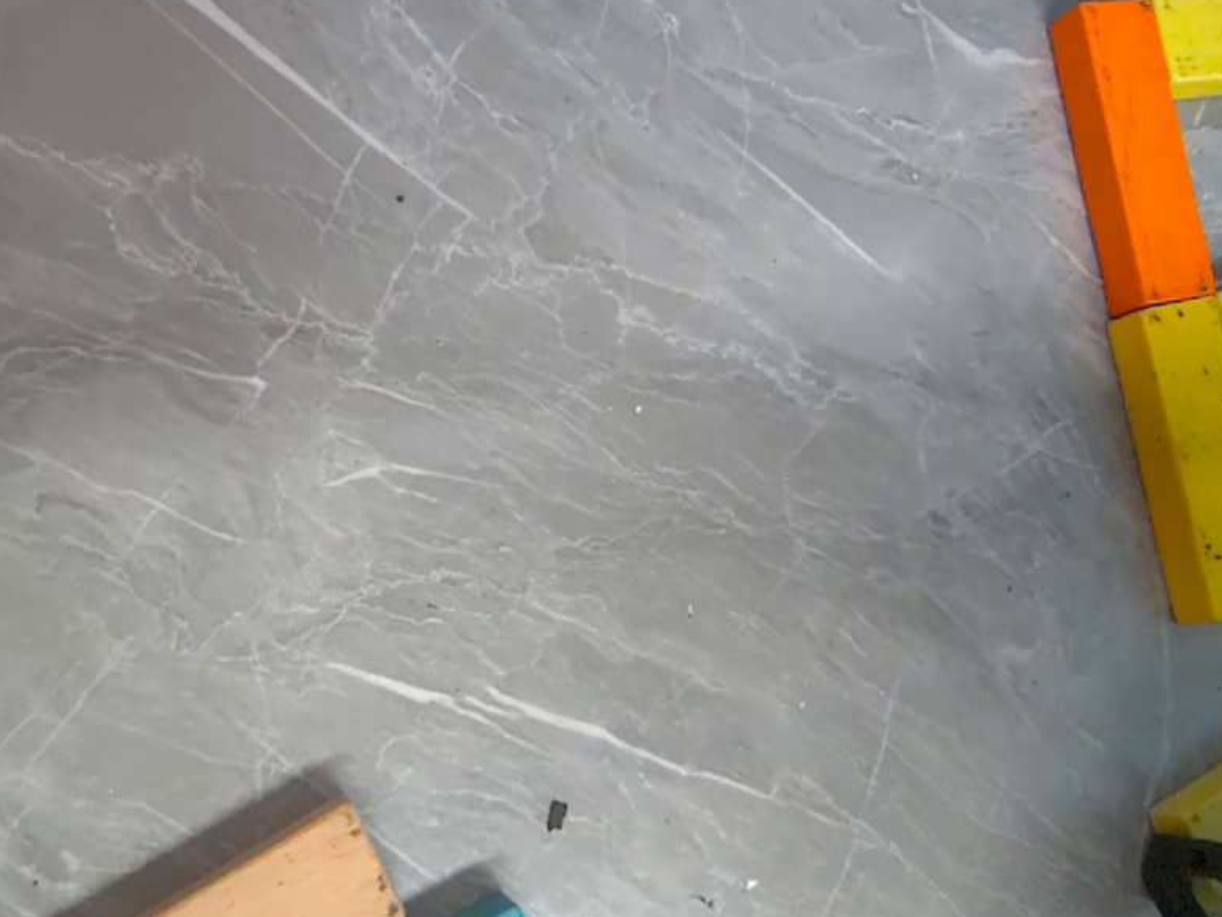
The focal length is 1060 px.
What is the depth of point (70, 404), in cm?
24.6
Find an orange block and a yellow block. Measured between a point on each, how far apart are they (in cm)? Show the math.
Orange block: at (1110, 65), depth ≈ 32.4 cm
Yellow block: at (1173, 355), depth ≈ 31.9 cm
Gap in the image plane ≈ 8.5 cm
Depth gap = 32.4 − 31.9 = 0.5 cm
Straight-line distance = √(gap in the image plane² + depth gap²) = √(8.5² + 0.5²) = 8.5 cm
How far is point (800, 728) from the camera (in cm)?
28.9
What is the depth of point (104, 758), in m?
0.241
